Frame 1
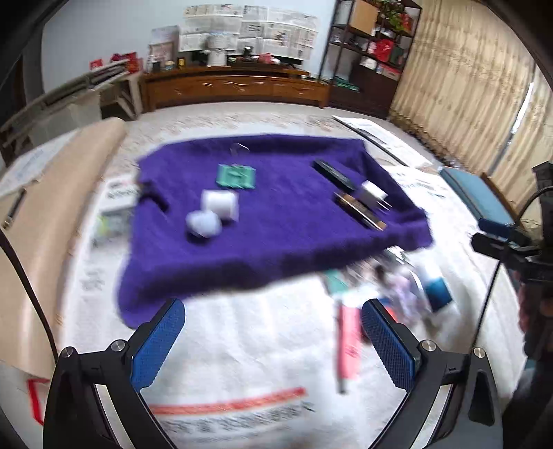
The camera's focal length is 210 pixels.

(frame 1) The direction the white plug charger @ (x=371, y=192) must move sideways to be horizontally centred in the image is left.
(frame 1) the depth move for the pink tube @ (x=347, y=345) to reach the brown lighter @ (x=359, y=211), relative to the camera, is farther
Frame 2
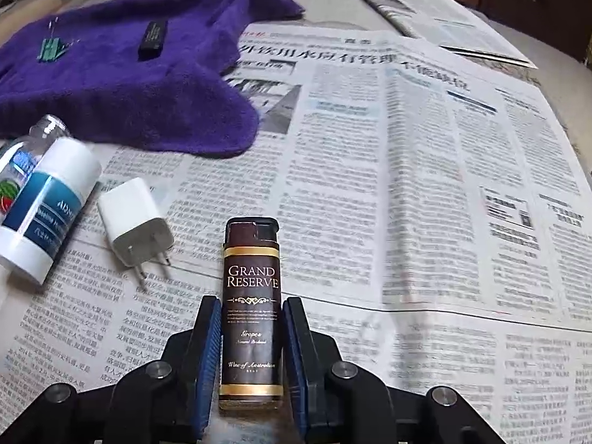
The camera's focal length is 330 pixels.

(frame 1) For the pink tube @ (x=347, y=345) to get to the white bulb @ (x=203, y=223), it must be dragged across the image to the left.
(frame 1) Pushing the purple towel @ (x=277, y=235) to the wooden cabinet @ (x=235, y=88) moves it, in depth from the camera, farther
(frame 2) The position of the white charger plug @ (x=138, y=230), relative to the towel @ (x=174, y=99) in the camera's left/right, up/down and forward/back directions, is 0.4 cm left, 7.5 cm down and 4.2 cm back.
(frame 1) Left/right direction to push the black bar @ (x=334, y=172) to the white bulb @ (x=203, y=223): left.
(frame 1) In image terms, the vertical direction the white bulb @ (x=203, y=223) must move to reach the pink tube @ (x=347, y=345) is down.
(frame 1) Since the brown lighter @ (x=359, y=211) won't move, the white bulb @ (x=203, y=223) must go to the right in the image to meet it.
